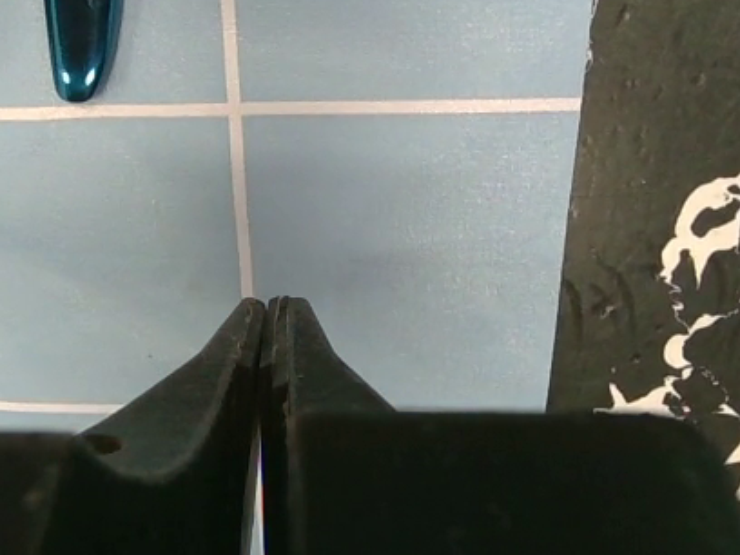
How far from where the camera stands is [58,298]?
0.579ft

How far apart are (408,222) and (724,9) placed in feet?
0.258

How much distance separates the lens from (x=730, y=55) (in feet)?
0.501

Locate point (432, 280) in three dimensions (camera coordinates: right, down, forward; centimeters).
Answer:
(1.5, 0.0, 17.5)

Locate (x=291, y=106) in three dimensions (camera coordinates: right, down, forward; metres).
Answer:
(-0.018, -0.038, 0.155)

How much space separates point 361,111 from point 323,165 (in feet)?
0.050

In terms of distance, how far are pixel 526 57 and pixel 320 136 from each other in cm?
4.7

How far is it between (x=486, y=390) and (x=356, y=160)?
0.071 meters

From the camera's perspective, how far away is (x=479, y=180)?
0.164 meters

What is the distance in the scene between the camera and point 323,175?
6.40 inches

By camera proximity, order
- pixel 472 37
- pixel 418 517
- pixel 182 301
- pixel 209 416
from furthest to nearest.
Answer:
pixel 182 301, pixel 472 37, pixel 209 416, pixel 418 517

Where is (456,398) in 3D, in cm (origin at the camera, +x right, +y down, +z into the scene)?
(2.2, 3.1, 19.1)

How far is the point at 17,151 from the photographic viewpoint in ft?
0.520

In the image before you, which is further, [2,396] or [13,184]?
[2,396]

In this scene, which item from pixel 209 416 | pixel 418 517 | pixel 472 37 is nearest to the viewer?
pixel 418 517

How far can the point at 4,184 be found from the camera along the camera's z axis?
0.162 m

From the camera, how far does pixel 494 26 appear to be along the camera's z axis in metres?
0.148

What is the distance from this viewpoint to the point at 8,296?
0.176 m

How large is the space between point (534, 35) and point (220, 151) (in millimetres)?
73

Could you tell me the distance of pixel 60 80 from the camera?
0.147 metres

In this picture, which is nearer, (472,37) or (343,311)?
(472,37)

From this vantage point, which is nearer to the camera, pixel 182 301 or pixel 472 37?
pixel 472 37

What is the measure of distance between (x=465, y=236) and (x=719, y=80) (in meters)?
0.063
